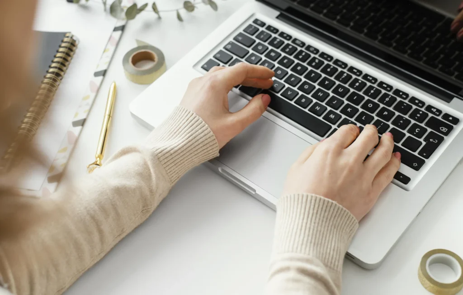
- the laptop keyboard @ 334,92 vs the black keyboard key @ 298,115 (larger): the laptop keyboard
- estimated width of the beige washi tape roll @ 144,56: 5.1 cm
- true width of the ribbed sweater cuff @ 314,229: 7.7 cm
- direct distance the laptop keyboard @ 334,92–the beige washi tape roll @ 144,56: 23.9 cm
